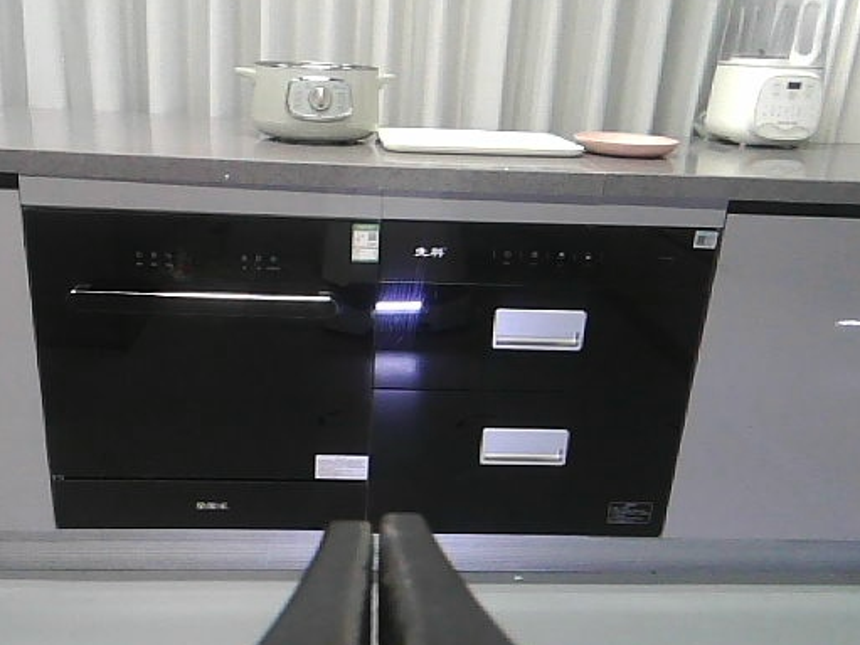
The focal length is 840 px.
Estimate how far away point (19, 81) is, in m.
1.983
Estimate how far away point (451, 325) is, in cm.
150.2
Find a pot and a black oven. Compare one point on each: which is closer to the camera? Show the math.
Pot: pixel (323, 103), depth ≈ 160.6 cm
Black oven: pixel (207, 339), depth ≈ 145.2 cm
Compare the depths: 145.2 < 160.6
Closer to the camera: black oven
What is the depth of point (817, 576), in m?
1.729
